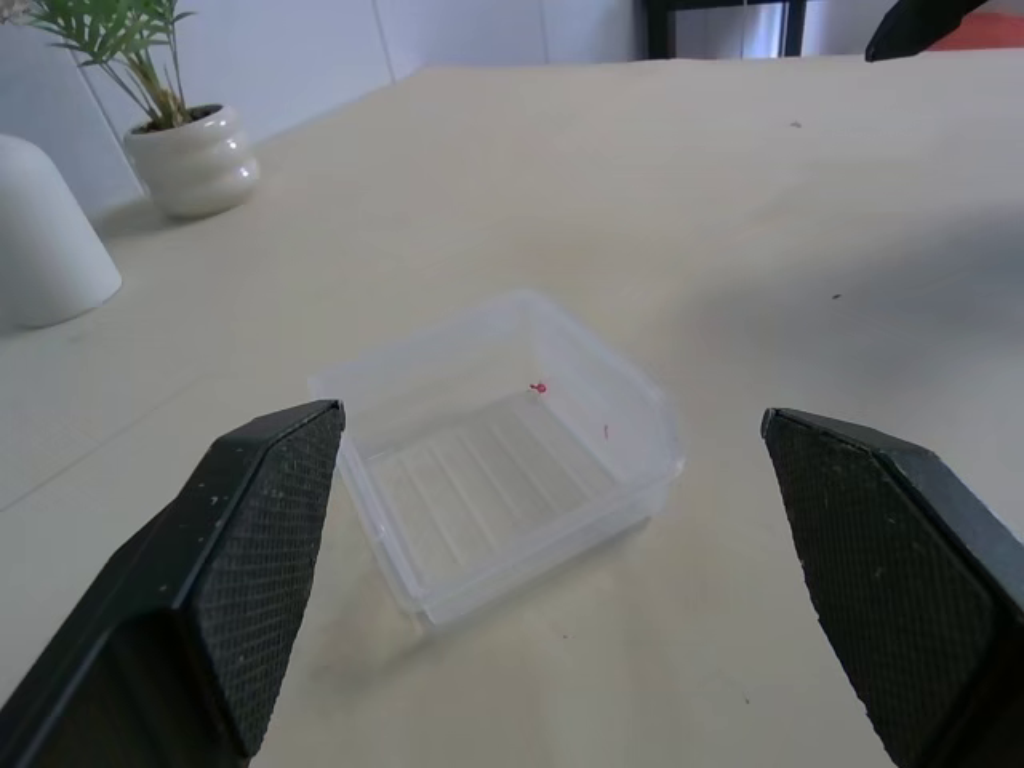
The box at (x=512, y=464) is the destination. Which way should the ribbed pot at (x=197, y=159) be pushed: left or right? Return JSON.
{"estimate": "right"}

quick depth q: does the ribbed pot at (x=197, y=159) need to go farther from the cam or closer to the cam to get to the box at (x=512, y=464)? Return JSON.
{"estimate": "closer"}

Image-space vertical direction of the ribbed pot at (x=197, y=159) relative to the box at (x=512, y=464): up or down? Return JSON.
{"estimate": "up"}

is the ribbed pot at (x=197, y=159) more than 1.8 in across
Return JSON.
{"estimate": true}

